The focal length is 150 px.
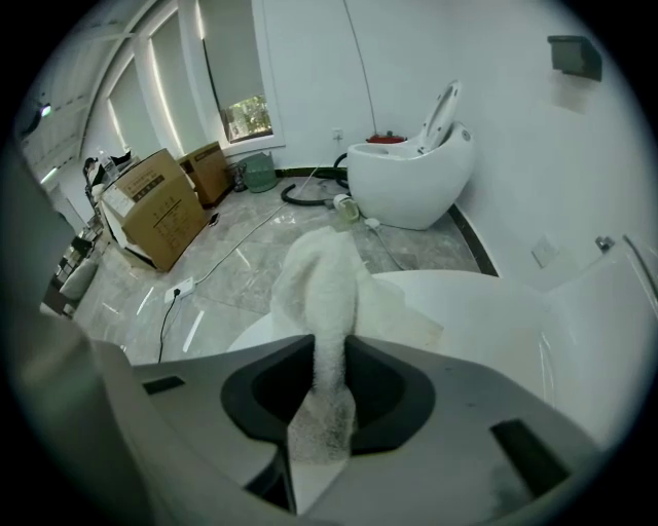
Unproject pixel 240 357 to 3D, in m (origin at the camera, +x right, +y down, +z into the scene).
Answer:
(-0.045, 0.050, 0.063)

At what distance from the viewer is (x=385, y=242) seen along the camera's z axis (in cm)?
85.5

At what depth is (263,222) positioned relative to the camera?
3.463 feet

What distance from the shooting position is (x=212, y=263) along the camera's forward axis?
0.820 m

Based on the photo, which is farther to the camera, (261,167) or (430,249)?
(261,167)

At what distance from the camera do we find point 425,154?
0.545 m

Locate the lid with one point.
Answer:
[474,308]

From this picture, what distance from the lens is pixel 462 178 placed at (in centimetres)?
56.6

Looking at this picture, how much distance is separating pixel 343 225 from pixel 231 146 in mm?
1639

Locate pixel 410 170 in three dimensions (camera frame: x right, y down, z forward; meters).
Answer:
(0.374, -0.399, 0.612)

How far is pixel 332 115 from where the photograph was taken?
1108 millimetres

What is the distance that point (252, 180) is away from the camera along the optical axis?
1309 mm

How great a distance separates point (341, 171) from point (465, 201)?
3.589ft

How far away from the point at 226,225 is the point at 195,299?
0.645 meters

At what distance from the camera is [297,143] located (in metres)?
1.346

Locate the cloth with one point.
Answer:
(324, 283)

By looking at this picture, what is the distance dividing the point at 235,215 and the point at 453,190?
4.970 feet

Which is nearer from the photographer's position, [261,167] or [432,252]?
[432,252]
